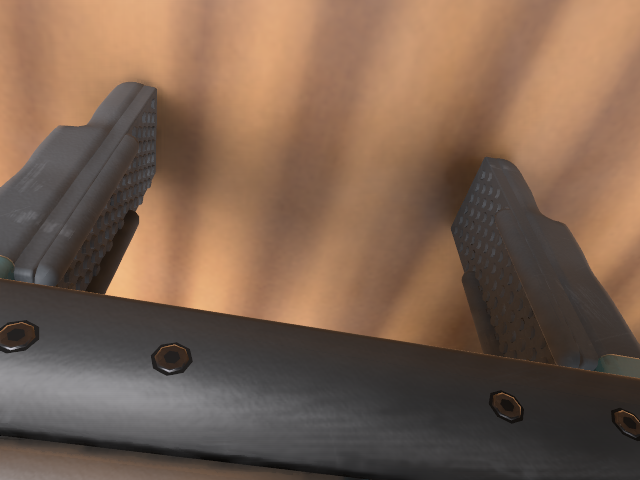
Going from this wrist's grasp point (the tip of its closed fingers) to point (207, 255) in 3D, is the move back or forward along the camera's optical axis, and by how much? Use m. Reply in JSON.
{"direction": "forward", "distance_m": 0.023}

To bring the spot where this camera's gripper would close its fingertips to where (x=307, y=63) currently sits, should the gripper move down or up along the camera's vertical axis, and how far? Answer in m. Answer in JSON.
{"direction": "up", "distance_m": 0.024}

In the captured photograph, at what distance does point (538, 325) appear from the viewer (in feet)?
0.349

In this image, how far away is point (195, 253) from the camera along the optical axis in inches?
6.88

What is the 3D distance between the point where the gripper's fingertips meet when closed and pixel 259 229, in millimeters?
32

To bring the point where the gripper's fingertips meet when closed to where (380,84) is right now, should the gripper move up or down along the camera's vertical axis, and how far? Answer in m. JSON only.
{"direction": "up", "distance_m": 0.019}

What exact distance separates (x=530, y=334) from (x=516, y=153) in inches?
2.46

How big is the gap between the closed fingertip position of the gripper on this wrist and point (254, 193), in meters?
0.023

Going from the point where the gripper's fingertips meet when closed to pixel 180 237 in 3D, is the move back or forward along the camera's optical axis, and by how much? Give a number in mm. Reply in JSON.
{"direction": "forward", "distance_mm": 19}

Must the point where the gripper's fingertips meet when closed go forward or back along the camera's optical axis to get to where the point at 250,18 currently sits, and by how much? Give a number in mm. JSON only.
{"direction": "back", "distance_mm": 26}

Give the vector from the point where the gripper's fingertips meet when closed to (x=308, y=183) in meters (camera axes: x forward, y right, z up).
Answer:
(0.004, -0.003, -0.005)

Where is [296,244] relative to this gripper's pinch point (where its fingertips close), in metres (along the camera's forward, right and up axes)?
(0.020, -0.007, -0.024)

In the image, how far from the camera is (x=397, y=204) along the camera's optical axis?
0.527 ft

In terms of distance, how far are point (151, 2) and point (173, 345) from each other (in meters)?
0.097

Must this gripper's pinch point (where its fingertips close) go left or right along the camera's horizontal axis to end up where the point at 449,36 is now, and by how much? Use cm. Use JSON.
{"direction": "right", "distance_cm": 3.4}

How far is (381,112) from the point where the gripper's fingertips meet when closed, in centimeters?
2.4

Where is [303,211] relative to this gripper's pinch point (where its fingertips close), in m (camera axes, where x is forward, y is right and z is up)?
(0.011, -0.005, -0.014)

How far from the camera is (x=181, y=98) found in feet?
0.457

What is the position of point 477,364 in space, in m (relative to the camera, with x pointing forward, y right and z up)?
(0.071, 0.022, -0.017)

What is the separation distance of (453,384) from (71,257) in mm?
66
